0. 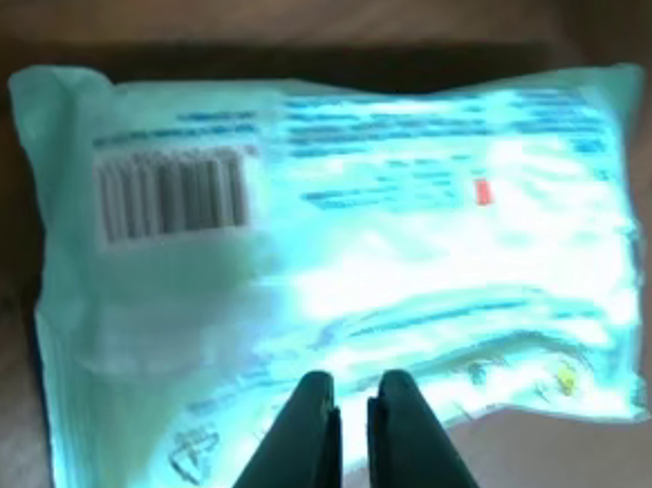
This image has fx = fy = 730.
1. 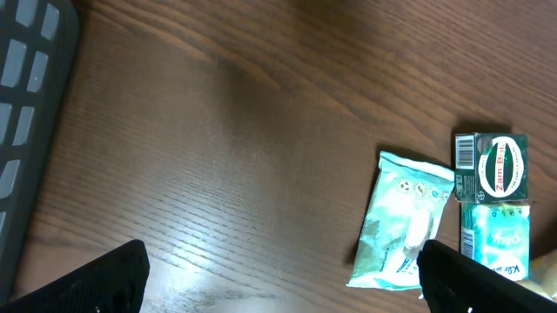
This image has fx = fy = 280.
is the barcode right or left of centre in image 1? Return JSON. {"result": "right"}
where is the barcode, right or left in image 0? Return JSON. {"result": "left"}
